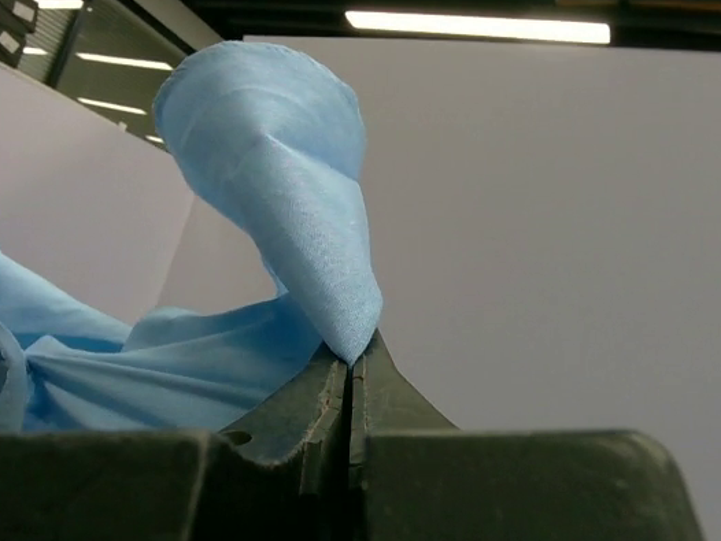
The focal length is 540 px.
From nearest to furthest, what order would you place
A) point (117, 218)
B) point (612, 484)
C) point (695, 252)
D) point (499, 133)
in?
point (612, 484), point (695, 252), point (499, 133), point (117, 218)

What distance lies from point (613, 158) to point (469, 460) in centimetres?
73.1

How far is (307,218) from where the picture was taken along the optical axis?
139mm

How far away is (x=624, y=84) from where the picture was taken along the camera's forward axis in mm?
691

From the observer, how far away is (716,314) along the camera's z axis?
0.581 m

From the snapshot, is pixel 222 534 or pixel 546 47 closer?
pixel 222 534

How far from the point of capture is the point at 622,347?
24.15 inches

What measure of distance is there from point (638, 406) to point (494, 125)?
1.342 ft

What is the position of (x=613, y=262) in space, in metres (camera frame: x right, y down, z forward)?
(0.306, -0.010, 0.643)

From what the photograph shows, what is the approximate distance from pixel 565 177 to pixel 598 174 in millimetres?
40

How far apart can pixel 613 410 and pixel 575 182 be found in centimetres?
28.5

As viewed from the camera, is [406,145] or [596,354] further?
[406,145]

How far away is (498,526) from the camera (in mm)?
30

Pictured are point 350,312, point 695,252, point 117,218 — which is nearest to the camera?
point 350,312

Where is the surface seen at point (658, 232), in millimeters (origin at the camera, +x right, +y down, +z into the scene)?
(355, -46, 631)

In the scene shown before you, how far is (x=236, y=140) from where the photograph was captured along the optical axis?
0.152 metres

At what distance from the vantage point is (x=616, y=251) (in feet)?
2.117

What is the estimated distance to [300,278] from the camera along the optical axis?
13.3 centimetres

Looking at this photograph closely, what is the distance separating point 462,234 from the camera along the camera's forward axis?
0.733 metres

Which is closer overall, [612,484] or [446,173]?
[612,484]

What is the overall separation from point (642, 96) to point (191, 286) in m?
0.767

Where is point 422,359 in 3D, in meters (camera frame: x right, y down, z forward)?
(0.082, 0.117, 0.712)

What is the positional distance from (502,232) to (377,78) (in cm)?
33.3
